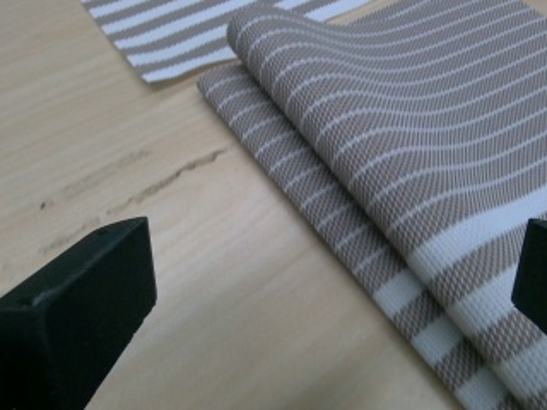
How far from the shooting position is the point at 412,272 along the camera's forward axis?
15.1 cm

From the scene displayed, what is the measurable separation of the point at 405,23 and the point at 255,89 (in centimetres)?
13.1

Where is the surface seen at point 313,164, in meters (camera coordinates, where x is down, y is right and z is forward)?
(-0.020, 0.020, 0.182)

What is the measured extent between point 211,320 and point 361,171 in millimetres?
90

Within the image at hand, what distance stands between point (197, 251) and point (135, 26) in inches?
7.02

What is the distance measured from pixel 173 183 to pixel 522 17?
0.271 m

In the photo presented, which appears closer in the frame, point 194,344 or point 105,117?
point 194,344

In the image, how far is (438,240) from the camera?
137 millimetres

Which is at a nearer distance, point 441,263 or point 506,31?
point 441,263

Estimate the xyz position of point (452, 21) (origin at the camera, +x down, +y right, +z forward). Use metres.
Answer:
(-0.131, 0.128, 0.255)

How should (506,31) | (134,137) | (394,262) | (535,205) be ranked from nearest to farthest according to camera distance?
1. (394,262)
2. (535,205)
3. (134,137)
4. (506,31)

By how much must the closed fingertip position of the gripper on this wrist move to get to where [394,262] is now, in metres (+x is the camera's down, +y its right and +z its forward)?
(0.017, 0.033, 0.042)

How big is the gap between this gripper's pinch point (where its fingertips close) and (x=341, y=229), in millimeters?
54

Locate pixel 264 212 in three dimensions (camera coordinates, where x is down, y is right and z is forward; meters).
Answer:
(0.004, -0.004, 0.184)

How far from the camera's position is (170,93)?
22.8 centimetres

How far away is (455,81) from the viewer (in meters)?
0.225

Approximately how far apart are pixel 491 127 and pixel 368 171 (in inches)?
4.12

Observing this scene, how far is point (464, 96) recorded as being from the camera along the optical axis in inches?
8.57

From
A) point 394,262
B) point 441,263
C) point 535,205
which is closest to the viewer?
point 441,263

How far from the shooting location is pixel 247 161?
0.654 ft

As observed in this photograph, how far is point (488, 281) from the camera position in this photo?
12.7 centimetres

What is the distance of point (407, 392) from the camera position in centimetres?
14.0

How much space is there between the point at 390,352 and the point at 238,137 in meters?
0.130

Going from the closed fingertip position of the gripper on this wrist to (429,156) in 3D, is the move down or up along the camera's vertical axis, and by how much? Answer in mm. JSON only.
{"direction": "up", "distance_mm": 30}

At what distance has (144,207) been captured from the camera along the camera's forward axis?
0.619 feet

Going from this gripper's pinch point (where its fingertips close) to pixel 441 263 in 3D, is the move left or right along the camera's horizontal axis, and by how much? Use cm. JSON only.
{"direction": "right", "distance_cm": 4.4}

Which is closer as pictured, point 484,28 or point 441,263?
point 441,263
